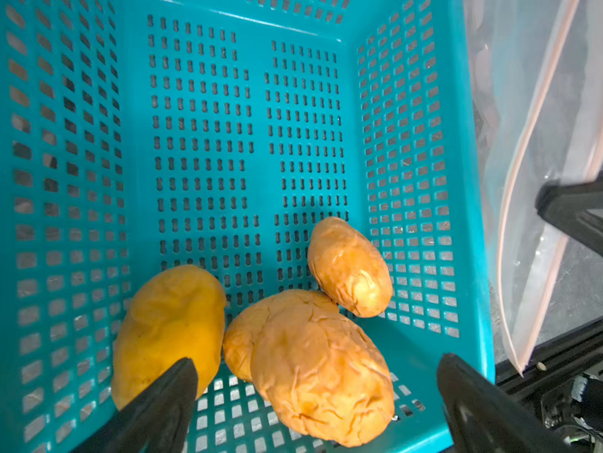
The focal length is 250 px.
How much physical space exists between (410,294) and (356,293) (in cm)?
5.8

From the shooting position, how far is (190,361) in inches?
3.84

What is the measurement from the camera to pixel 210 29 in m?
0.221

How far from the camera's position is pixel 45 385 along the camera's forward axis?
11.7 cm

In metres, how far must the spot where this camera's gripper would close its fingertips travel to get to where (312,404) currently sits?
0.045

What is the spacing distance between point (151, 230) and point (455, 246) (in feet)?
0.742

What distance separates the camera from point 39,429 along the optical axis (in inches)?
4.39

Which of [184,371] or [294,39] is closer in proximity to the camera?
[184,371]

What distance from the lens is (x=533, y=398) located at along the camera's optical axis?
339 mm

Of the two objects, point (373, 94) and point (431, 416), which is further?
point (373, 94)

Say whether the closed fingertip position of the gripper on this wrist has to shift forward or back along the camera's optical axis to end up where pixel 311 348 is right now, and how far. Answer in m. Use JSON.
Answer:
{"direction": "forward", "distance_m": 0.039}

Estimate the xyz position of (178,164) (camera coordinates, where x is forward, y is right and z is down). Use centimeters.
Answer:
(20.8, -9.7, -4.6)

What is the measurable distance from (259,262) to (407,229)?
0.432 ft

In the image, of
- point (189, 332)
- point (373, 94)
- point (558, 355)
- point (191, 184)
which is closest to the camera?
point (189, 332)

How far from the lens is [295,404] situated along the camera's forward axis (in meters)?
0.126

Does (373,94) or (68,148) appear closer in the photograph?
(68,148)

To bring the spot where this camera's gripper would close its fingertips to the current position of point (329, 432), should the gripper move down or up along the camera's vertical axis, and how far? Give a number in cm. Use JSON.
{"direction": "down", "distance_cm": 4.8}

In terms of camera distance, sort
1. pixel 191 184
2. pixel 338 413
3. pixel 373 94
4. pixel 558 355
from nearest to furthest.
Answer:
pixel 338 413 → pixel 191 184 → pixel 373 94 → pixel 558 355

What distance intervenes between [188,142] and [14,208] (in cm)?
12.0

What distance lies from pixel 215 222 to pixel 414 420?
19.8cm

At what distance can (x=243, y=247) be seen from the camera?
0.221 m

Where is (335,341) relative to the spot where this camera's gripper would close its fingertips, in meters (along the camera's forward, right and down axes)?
(0.044, 0.014, 0.008)

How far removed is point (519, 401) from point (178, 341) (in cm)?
44.5

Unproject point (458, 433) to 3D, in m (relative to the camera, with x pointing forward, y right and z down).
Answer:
(0.080, 0.051, 0.063)

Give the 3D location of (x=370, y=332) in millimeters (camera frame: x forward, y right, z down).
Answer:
(244, 68, 97)

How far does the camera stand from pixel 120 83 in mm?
187

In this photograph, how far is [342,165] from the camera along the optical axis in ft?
0.850
